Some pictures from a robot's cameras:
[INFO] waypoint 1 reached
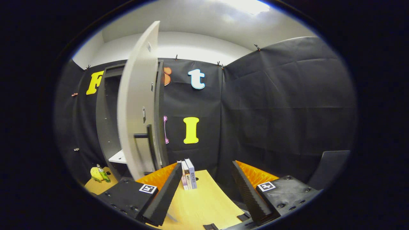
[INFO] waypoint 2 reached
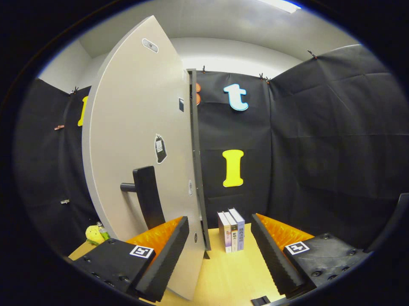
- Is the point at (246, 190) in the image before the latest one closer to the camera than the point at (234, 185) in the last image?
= yes
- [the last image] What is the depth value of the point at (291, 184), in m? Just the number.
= 0.824
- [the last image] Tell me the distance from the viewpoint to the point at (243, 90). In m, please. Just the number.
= 0.976
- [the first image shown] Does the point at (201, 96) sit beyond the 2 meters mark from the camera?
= no
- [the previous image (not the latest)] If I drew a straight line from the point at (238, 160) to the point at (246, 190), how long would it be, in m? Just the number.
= 0.965
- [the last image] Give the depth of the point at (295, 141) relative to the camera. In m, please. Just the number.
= 0.795
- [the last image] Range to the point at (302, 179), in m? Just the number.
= 0.734
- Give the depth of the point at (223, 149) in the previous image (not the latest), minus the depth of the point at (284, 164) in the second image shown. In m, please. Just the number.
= 0.198
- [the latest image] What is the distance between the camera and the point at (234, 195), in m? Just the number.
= 0.981
